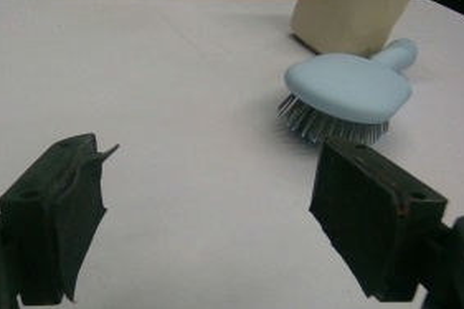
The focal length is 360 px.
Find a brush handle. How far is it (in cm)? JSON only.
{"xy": [397, 55], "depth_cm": 31.6}
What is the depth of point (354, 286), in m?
0.164
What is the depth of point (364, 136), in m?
0.229
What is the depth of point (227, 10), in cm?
42.5
